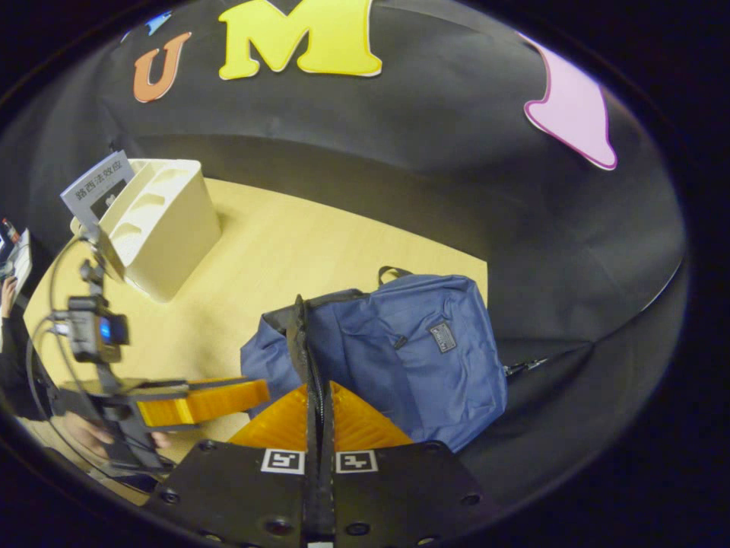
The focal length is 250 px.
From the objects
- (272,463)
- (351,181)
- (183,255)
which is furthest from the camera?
(351,181)

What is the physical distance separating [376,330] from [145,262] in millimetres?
368

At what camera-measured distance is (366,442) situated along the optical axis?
77 mm

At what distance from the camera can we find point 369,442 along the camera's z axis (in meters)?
0.08

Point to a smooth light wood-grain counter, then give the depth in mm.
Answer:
(291, 251), 465 mm

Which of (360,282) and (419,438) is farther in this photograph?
(360,282)

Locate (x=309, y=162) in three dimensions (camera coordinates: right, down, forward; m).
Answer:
(-0.098, -0.257, 0.450)

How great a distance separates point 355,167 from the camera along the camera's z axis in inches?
16.88

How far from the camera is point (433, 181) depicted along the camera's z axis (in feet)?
1.29

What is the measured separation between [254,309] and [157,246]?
20.5cm

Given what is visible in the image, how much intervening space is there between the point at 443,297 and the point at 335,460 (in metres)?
0.33

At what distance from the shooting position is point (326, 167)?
450 millimetres

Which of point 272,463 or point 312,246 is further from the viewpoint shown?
point 312,246

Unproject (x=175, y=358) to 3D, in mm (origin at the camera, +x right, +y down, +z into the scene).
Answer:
(-313, 158, 305)

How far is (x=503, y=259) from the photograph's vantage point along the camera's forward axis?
18.16 inches

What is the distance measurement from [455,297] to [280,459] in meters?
0.35

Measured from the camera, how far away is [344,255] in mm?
476

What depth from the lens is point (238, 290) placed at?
1.313 feet
